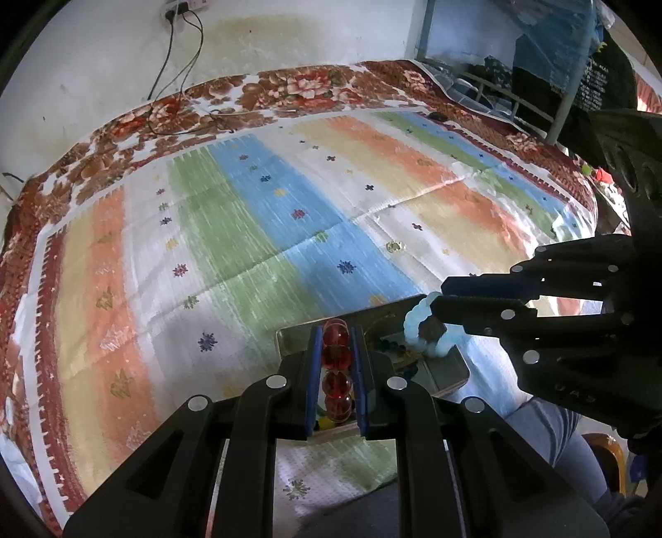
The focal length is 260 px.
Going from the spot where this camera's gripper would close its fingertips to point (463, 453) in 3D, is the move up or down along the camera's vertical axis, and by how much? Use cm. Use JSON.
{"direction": "down", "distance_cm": 1.7}

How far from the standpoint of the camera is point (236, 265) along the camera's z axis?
1.019 feet

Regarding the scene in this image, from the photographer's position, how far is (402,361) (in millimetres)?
242

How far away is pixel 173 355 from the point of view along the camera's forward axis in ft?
0.76

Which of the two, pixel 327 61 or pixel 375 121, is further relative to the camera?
pixel 327 61

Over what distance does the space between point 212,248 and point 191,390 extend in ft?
0.63

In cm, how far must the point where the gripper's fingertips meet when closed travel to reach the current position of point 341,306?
15.9

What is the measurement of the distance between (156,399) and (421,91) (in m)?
1.35

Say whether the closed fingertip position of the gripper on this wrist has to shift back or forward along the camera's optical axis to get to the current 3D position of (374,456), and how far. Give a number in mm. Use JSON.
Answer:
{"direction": "forward", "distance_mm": 56}

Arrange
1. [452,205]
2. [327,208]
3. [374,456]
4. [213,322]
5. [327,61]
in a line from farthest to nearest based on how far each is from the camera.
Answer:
[327,61]
[452,205]
[327,208]
[213,322]
[374,456]

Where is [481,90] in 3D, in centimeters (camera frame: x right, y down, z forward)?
(73.1, -91.1, 86.5)

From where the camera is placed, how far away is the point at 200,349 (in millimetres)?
240

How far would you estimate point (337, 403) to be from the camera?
0.11 metres

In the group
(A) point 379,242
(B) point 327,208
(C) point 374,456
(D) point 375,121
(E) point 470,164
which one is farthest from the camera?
(D) point 375,121

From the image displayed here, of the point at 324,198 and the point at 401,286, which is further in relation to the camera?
the point at 324,198

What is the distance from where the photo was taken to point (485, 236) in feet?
1.25

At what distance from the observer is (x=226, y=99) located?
0.66 metres

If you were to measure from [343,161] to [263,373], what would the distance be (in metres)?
0.42

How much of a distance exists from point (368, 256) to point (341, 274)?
0.156 feet

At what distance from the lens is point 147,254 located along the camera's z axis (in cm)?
30.6

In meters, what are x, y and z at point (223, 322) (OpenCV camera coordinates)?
(-0.126, 0.055, 0.262)

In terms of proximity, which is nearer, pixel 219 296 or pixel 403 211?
pixel 219 296

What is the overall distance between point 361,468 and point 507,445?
0.614ft

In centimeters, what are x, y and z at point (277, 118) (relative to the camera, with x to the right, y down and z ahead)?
(-16.8, -44.5, 62.1)

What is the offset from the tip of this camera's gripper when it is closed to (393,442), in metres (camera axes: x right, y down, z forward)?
(0.054, 0.122, 0.063)

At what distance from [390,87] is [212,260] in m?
1.06

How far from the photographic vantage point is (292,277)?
0.31m
